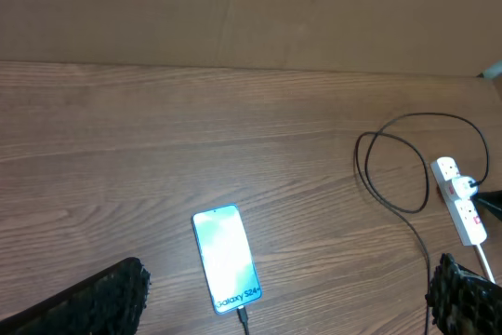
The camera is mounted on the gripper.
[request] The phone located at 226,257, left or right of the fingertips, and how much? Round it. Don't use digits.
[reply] Left by four inches.
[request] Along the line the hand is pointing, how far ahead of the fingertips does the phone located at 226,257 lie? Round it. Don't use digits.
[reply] Twelve inches.
